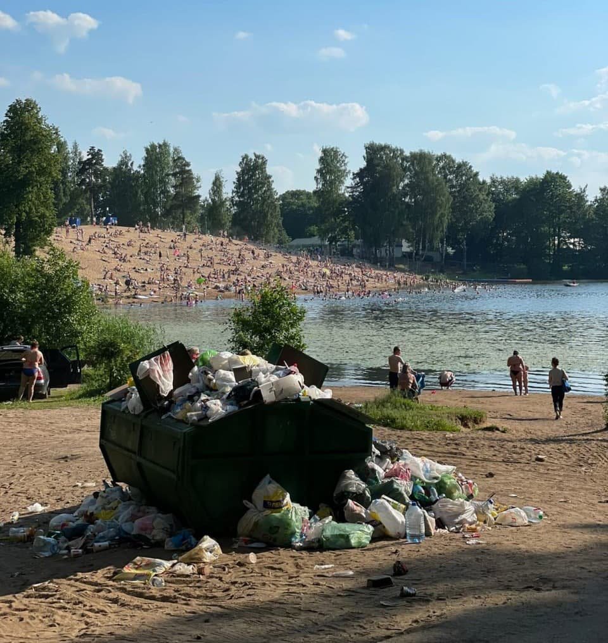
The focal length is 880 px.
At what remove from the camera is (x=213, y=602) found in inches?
274

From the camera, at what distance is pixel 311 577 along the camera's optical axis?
752 centimetres

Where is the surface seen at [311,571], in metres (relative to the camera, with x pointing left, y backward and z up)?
(-0.06, -7.70, -2.20)

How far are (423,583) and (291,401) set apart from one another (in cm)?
241

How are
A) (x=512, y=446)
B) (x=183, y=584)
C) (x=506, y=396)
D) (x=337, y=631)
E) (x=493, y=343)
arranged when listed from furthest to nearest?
1. (x=493, y=343)
2. (x=506, y=396)
3. (x=512, y=446)
4. (x=183, y=584)
5. (x=337, y=631)

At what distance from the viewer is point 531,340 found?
1882 inches

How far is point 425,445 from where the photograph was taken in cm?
1468

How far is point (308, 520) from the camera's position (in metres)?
8.76

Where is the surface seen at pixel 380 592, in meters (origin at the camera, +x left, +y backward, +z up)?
(-0.60, -6.93, -2.15)

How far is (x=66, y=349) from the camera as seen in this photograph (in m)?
26.3

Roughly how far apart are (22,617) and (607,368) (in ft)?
102

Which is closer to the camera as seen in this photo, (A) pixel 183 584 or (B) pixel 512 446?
(A) pixel 183 584

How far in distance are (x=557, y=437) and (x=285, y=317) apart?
970cm

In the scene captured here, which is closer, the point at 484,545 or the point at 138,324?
the point at 484,545

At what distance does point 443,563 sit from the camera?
775 cm

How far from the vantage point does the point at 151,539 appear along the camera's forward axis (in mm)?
8742

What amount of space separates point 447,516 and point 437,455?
4.64 m

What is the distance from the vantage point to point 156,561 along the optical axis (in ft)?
26.0

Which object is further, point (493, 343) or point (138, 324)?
point (493, 343)

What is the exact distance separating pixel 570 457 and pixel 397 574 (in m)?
7.84

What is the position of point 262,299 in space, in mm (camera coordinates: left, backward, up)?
(1164, -24594, 613)

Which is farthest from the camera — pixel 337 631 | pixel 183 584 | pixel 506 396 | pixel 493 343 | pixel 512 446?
pixel 493 343

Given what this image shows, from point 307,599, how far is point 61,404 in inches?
572
